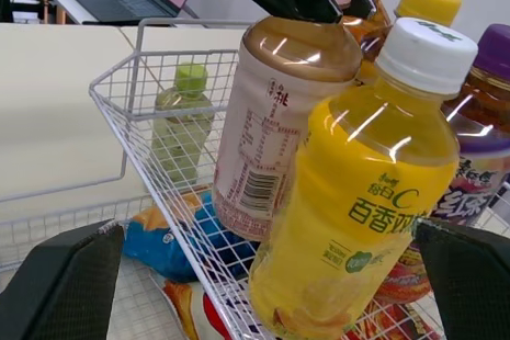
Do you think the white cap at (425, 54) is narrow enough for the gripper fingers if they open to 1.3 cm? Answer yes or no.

no

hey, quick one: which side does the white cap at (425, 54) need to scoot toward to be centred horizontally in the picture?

left

